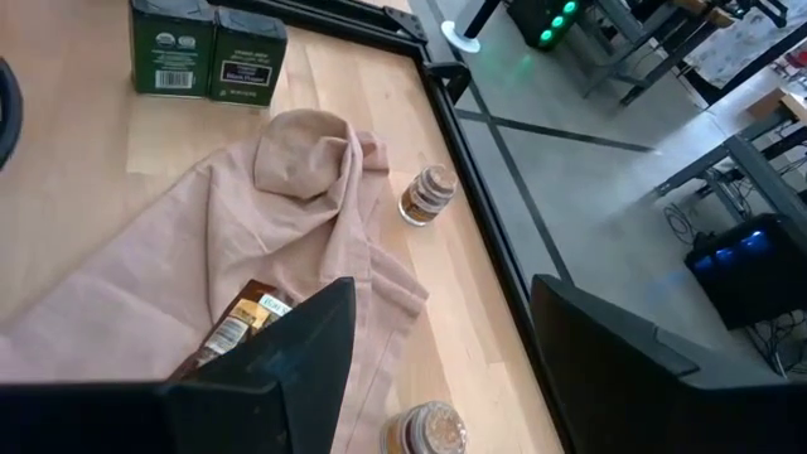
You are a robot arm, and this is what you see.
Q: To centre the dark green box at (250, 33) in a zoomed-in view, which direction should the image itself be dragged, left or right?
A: right
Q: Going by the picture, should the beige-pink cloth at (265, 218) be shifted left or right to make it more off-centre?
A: left
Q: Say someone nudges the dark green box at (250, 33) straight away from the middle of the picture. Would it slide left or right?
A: left
